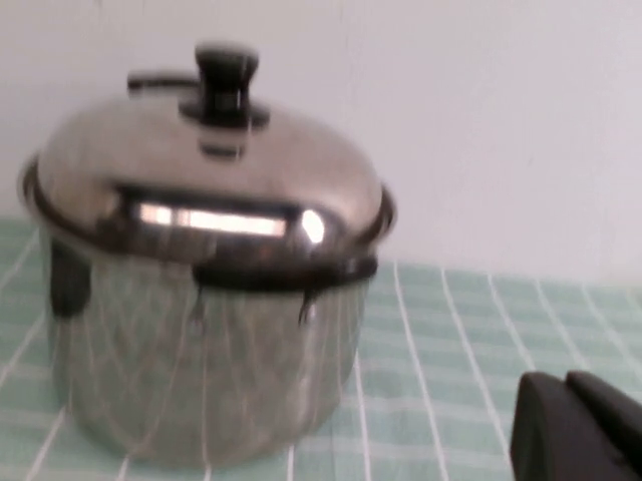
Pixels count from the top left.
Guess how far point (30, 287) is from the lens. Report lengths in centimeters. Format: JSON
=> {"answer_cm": 49.5}
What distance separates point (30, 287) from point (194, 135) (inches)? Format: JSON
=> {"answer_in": 9.7}
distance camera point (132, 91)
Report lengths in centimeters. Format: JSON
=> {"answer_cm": 47.7}
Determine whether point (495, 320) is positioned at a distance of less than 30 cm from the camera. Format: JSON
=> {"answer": false}
